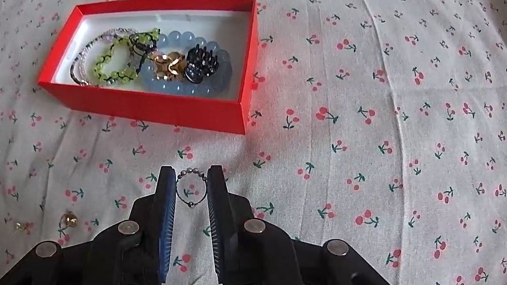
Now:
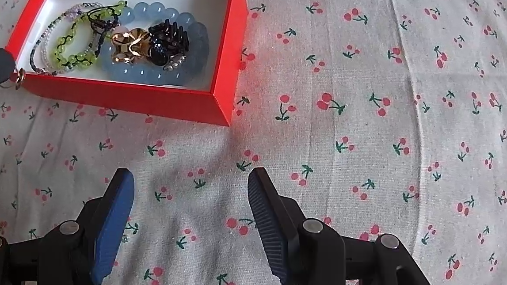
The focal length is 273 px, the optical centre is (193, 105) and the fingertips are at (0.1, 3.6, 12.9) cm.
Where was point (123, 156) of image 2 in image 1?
[156, 159]
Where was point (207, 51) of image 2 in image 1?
[231, 72]
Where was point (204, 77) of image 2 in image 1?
[230, 92]
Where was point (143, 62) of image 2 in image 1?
[179, 79]
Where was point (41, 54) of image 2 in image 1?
[80, 70]
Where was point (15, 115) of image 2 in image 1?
[46, 124]
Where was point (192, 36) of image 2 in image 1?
[219, 60]
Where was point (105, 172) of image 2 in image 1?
[139, 173]
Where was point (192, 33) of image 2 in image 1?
[219, 57]
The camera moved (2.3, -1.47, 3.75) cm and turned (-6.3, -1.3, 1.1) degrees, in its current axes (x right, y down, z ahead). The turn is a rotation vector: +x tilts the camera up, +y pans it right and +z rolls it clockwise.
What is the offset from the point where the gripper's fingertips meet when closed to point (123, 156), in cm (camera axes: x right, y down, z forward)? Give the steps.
In image 1: (156, 159)
Lens distortion: small
Corrected for the turn = (156, 159) rotated by (6.3, 1.3, -1.1) degrees = (164, 129)
Shift in x = 164 − 123 = 41 px
Pixels from centre = 164 − 193 = -29 px
Depth = (focal length × move right − pixels from centre × move ahead) / shift = (273 × 2.3 − (-29) × 3.75) / 41 = (627.9 − (-108.75)) / 41 = 736.65 / 41 = 18.0 cm
Right of the camera ≈ -4.7 cm
Down from the camera ≈ 3.5 cm
From the fingertips = (right, down, depth) − fingertips = (-4.7, 3.5, 18.0) − (0.1, 3.6, 12.9) = (-4.8, -0.1, 5.1) cm
Would the fingertips close on that exact spot? no
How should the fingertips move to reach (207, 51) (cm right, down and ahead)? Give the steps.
In image 1: (231, 72)
Lens distortion: small
Corrected for the turn = (231, 72) rotated by (6.3, 1.3, -1.1) degrees = (237, 40)
Shift in x = 237 − 207 = 30 px
Pixels from centre = 237 − 193 = 44 px
Depth = (focal length × move right − pixels from centre × move ahead) / shift = (273 × 2.3 − 44 × 3.75) / 30 = (627.9 − 165) / 30 = 462.9 / 30 = 15.4 cm
Right of the camera = (x − centre x) × depth / focal length = (207 − 193) × 15.4 / 273 = 0.8 cm
Down from the camera = (y − centre y) × depth / focal length = (51 − 105) × 15.4 / 273 = -3.0 cm
From the fingertips = (right, down, depth) − fingertips = (0.8, -3.0, 15.4) − (0.1, 3.6, 12.9) = (0.7, -6.6, 2.5) cm
Would the fingertips close on that exact spot? no
